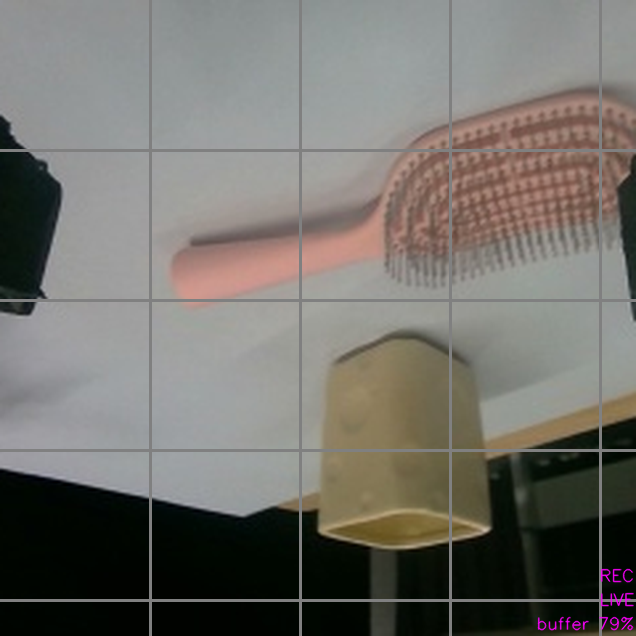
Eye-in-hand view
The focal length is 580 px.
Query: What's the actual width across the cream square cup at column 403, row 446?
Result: 10.0 centimetres
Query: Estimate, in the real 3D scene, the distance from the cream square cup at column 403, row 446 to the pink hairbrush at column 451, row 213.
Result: 13.5 centimetres
